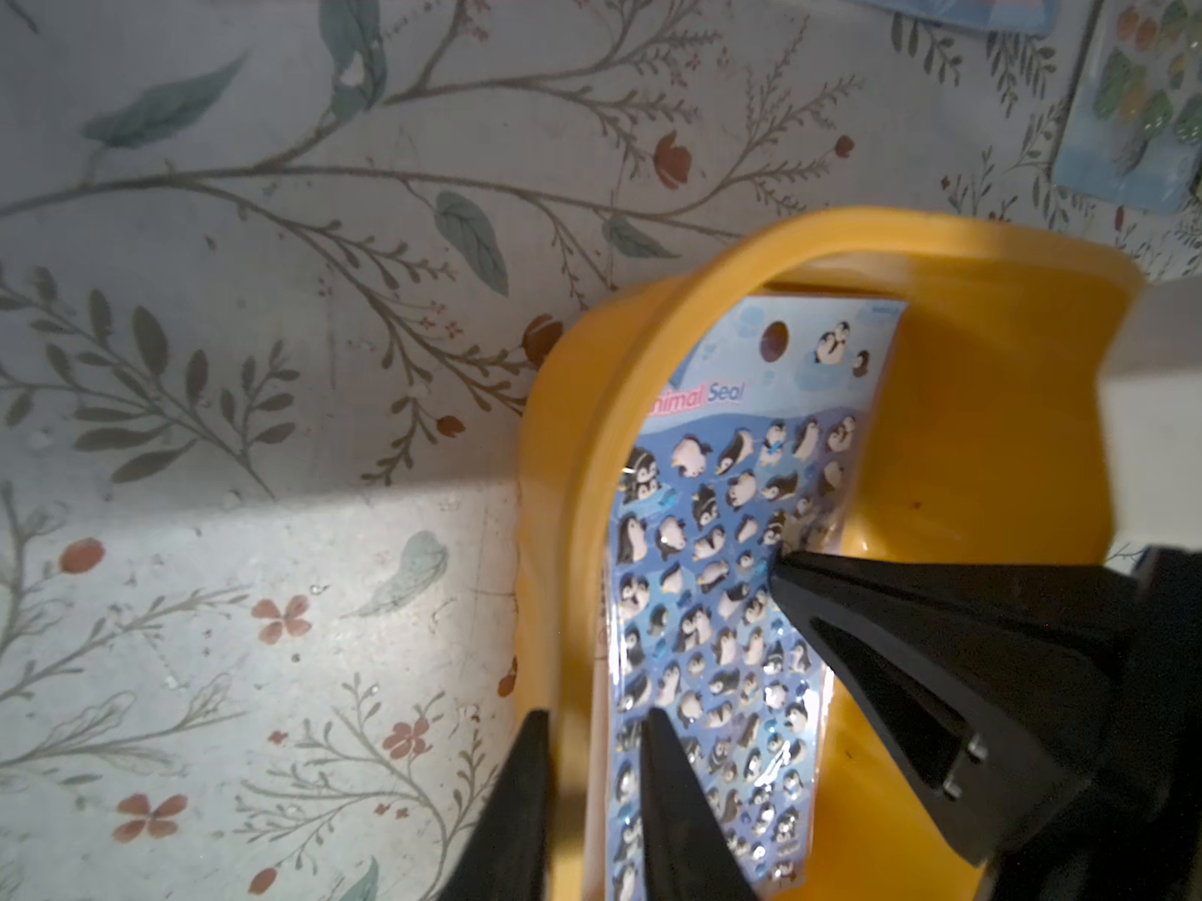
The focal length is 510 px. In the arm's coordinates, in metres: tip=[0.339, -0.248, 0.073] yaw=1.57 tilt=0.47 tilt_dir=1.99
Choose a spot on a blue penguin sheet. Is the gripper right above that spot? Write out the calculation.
Blue penguin sheet: pixel (738, 477)
Going straight down, the gripper lands at: (513, 589)
Error right in the picture ≈ 0.060 m
Error up in the picture ≈ 0.029 m
Picture right, in the arm's axes = (cos(yaw), sin(yaw)) = (cos(1.57), sin(1.57)) = (0.001, 1.000)
Picture up, in the arm's axes = (-sin(yaw), cos(yaw)) = (-1.000, 0.001)
Move = error right * picture right + error up * picture up = 0.060 * (0.001, 1.000) + 0.029 * (-1.000, 0.001) = (-0.029, 0.060) m
Goal = tip + move = (0.339, -0.248) + (-0.029, 0.060) = (0.310, -0.188) m
Distance to move = sqrt((-0.029)^2 + 0.060^2) = 0.067 m
Lined up (within 0.02 m)? 0.067 >= 0.02, so no
